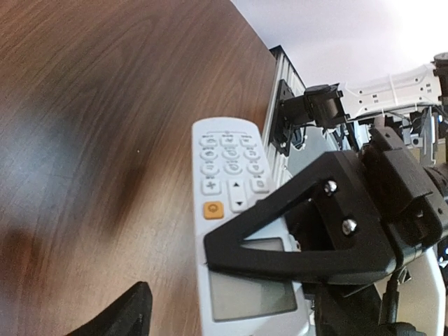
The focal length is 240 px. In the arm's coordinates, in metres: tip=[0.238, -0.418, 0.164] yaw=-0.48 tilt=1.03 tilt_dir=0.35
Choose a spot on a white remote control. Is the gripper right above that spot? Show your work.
White remote control: at (240, 306)
Spot straight below the gripper: (229, 296)
Offset right in the image: about 0.003 m
Offset up in the image: about -0.005 m
Image right, in the arm's axes = (cos(yaw), sin(yaw)) = (cos(-0.48), sin(-0.48)) = (0.887, -0.462)
Image up, in the arm's axes = (-sin(yaw), cos(yaw)) = (0.462, 0.887)
Move = offset right * image right + offset up * image up = 0.003 * (0.887, -0.462) + (-0.005) * (0.462, 0.887) = (0.000, -0.006) m
Target = tip + move = (0.238, -0.418) + (0.000, -0.006) = (0.238, -0.424) m
Distance to move = sqrt(0.000^2 + (-0.006)^2) = 0.006 m
Lined up (within 0.02 m)? 0.006 < 0.02, so yes
